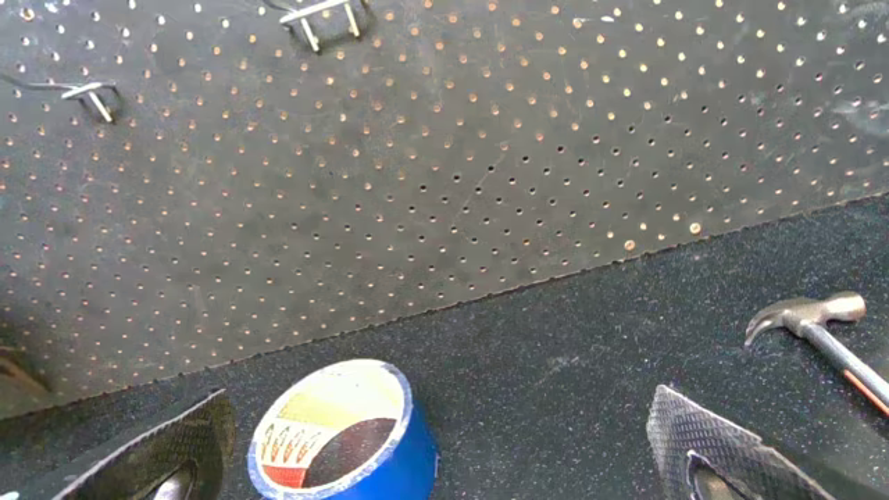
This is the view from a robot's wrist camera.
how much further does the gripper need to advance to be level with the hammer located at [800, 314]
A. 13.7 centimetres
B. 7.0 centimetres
A.
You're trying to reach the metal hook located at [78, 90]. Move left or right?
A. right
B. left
B.
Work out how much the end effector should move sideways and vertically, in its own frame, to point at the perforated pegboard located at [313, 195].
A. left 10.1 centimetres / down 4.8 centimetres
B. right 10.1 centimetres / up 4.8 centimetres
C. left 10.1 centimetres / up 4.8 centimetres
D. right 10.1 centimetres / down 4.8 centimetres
A.
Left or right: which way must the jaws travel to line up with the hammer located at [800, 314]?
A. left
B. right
B.
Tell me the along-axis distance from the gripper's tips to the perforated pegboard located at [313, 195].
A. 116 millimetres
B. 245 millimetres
B.
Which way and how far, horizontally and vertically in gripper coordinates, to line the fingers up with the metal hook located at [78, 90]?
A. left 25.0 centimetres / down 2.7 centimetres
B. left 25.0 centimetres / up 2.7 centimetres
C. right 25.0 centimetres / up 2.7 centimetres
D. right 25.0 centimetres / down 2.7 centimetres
B.
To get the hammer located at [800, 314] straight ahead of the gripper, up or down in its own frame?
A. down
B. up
A.
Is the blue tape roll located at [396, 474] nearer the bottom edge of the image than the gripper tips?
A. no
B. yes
B.
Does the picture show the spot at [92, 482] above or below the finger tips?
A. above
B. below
B.
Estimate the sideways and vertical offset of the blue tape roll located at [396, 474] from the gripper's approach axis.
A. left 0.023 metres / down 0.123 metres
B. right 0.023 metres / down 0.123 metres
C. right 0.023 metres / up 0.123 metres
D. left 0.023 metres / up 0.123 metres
A.
